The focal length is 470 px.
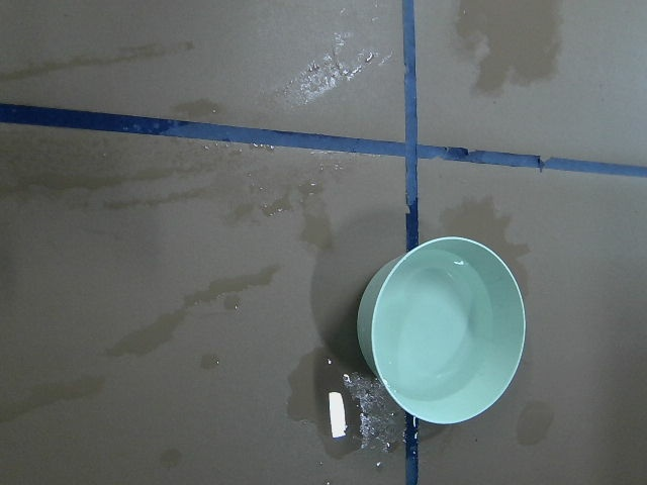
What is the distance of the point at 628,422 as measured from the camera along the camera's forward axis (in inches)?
16.66

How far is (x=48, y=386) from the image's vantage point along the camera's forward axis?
0.838ft

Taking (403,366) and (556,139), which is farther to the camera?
(556,139)

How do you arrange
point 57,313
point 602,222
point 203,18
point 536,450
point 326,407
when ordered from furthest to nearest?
1. point 602,222
2. point 536,450
3. point 326,407
4. point 203,18
5. point 57,313

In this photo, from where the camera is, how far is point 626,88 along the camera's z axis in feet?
1.414

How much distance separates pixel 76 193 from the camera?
263 millimetres

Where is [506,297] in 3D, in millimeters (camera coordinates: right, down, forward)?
(129, 37, 332)

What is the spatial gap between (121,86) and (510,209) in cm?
29.3

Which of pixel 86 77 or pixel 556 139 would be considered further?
pixel 556 139

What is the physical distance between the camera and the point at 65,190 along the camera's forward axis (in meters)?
0.260

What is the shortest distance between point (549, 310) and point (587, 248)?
0.069m

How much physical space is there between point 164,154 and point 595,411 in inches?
16.08

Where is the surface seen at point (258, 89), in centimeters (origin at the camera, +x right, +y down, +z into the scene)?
(-4.2, -10.0, 30.3)

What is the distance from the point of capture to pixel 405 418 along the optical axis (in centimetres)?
33.8

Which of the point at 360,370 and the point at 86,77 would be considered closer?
the point at 86,77

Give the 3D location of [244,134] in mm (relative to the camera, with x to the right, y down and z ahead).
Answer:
(-51, -70, 299)

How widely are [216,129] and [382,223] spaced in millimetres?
129

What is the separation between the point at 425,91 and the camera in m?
0.350

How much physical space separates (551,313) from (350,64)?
10.19 inches

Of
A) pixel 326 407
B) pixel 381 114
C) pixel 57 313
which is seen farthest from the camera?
pixel 381 114

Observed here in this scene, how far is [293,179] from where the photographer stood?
310mm

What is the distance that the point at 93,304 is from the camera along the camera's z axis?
10.42 inches

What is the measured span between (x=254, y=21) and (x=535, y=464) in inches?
15.63
